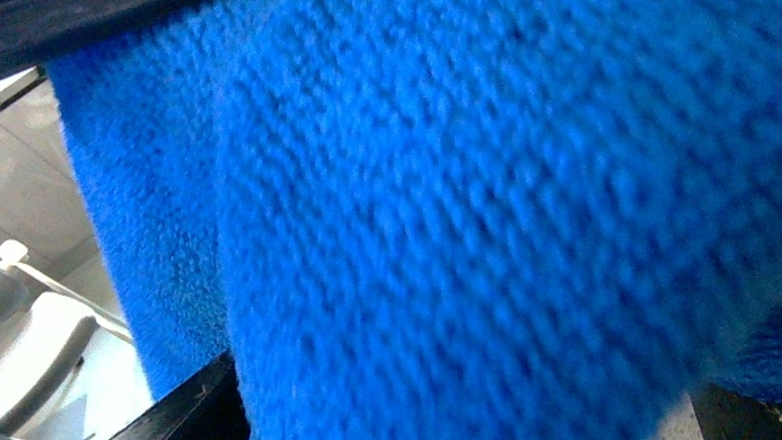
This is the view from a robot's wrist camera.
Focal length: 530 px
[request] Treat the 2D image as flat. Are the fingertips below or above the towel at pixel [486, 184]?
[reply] The fingertips appear below the towel at pixel [486, 184] in the 2D image.
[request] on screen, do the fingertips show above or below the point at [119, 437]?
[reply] The fingertips appear above the point at [119, 437] in the image.
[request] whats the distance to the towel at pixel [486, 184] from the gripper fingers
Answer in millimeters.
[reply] I estimate 53 mm.
